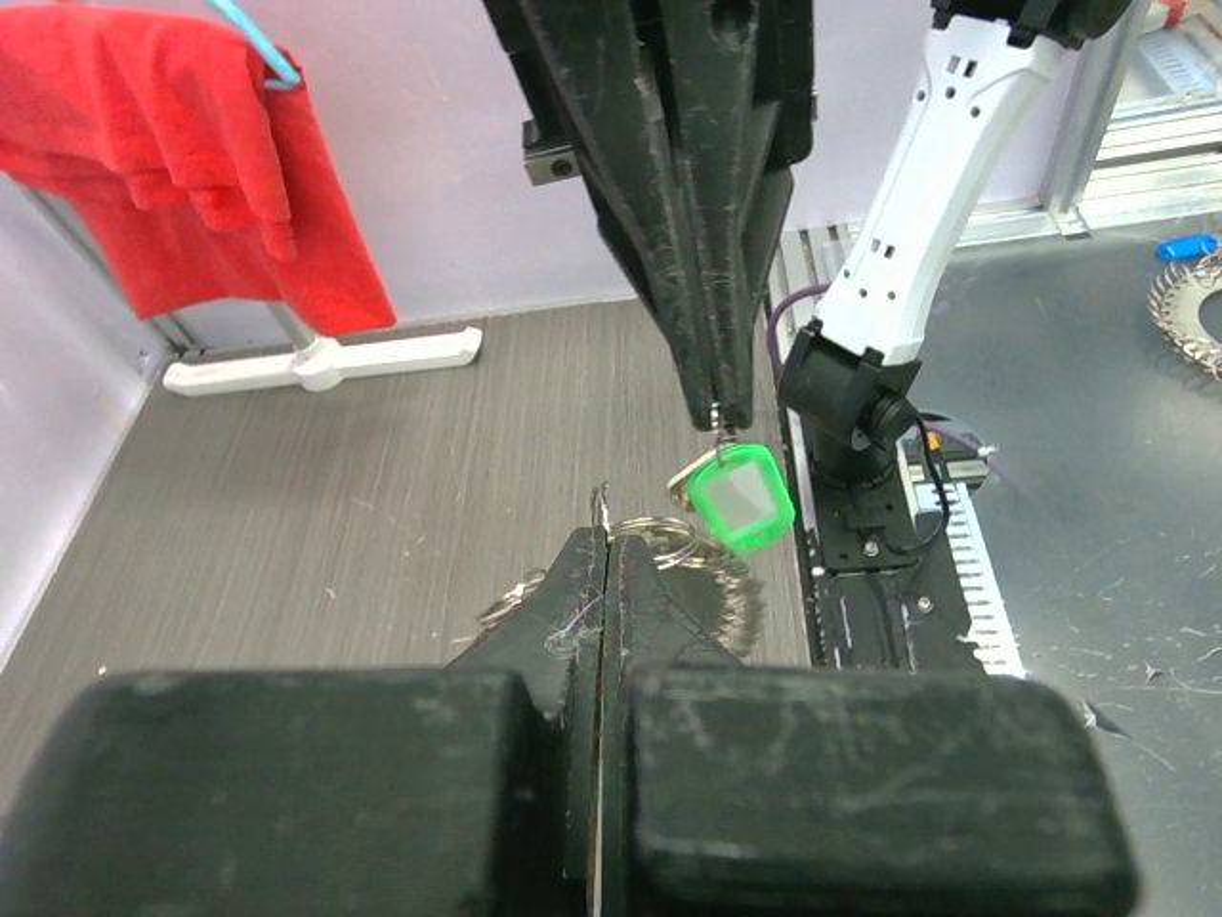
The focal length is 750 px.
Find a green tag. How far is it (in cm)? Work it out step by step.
Pixel: (736, 491)
Endpoints: (717, 457), (774, 541)
Size in pixels = √((774 - 717)² + (541 - 457)²) = 102 px
True size ≈ 2.3 cm
Depth = focal length × true size / size in pixels = 750 × 2.3 / 102 = 16.9 cm
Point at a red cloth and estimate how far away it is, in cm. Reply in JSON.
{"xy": [138, 115], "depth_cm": 49.7}
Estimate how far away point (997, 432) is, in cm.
60.8
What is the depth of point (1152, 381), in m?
0.607
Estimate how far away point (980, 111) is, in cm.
40.9
